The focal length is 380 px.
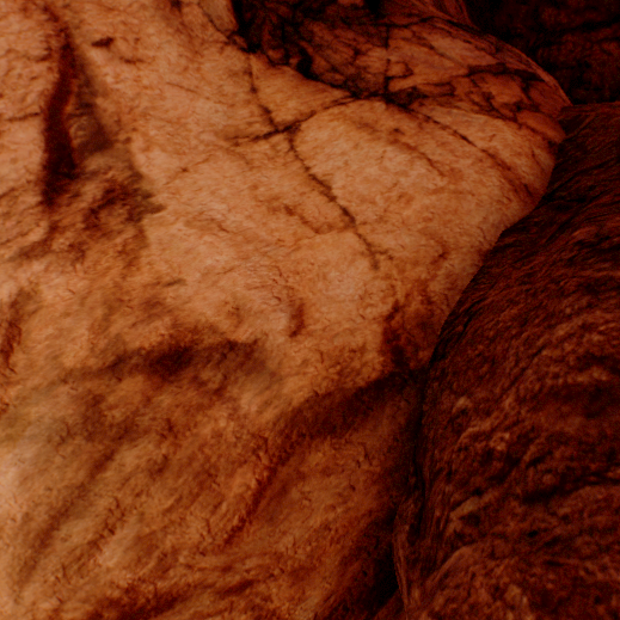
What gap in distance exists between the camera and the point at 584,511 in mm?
1960

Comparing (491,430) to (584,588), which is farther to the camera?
(491,430)

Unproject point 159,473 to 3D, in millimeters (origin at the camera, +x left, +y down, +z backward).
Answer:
(1497, 1617, -4017)

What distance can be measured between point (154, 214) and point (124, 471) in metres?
2.66

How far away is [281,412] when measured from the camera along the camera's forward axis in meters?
3.99

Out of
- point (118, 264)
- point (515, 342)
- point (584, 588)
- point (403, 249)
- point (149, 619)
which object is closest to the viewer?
point (584, 588)

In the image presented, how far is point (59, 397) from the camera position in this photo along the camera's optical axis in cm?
418

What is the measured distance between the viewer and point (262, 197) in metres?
4.33

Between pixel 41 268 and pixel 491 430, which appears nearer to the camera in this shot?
pixel 491 430

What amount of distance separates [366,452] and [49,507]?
328cm

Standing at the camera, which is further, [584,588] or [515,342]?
[515,342]

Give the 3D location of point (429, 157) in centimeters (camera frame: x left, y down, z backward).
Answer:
(-149, -191, -457)

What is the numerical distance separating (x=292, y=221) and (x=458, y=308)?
2.09 meters

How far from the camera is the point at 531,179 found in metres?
4.68

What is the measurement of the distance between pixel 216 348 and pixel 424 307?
2.29 meters

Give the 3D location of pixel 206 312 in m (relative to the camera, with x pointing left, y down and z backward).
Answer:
(1.04, 0.01, -3.89)

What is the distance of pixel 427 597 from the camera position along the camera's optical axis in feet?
9.80

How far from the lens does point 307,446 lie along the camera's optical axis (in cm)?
399

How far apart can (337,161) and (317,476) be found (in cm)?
354

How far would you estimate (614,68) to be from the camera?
11.3 m

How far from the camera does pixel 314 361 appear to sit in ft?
13.2

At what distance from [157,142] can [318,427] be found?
3703 mm

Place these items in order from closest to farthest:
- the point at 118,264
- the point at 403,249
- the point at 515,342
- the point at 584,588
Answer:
the point at 584,588, the point at 515,342, the point at 118,264, the point at 403,249
